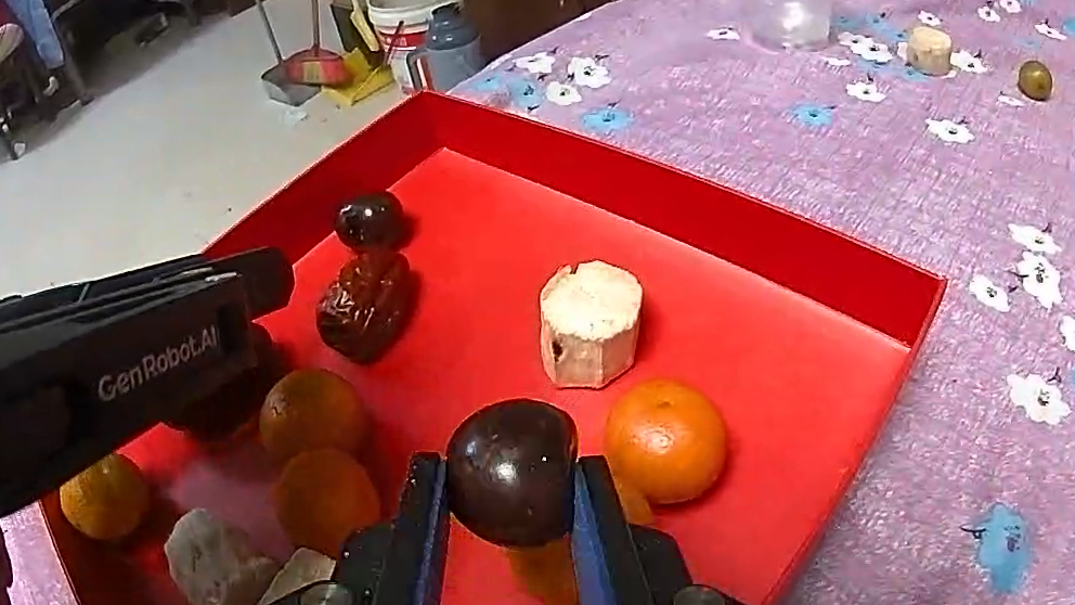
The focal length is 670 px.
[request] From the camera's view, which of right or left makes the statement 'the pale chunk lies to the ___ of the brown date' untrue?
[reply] left
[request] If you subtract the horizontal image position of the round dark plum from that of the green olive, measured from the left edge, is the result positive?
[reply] yes
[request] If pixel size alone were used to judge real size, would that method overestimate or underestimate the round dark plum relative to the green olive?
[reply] overestimate
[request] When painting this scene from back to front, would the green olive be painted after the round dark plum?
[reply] no
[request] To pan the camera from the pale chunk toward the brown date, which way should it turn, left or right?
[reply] left
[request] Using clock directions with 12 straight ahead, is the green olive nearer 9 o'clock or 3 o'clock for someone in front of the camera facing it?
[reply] 9 o'clock
